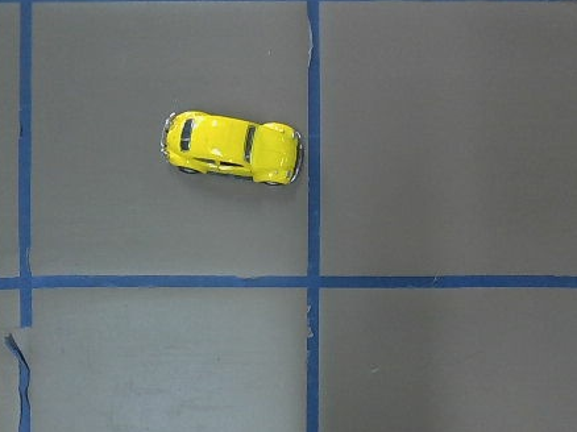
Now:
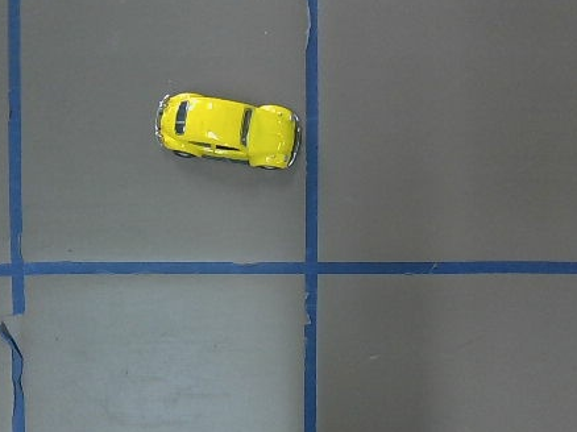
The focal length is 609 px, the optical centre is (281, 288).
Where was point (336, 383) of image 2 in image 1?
[338, 396]
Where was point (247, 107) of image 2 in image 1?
[250, 124]
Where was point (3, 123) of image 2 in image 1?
[13, 140]
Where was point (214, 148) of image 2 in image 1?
[217, 164]
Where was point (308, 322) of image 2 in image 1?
[311, 334]
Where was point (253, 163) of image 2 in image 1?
[256, 179]
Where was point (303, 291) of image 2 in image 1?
[305, 305]
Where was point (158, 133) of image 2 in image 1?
[164, 150]
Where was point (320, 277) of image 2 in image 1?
[322, 290]
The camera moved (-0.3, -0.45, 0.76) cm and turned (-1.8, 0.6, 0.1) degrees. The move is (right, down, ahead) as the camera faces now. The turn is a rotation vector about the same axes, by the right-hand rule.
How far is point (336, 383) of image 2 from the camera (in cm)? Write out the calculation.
Match in image 1: (338, 396)
Lens distortion: small
Corrected for the turn = (338, 396) rotated by (1.8, -0.6, -0.1) degrees = (331, 376)
Shift in y = 376 - 383 = -7 px, too small to triangulate
Depth ≈ 50.4 cm
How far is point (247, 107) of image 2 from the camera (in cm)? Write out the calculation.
Match in image 1: (250, 124)
Lens distortion: small
Corrected for the turn = (250, 124) rotated by (1.8, -0.6, -0.1) degrees = (243, 103)
Shift in x = 243 - 247 = -4 px, too small to triangulate
Depth ≈ 46.5 cm
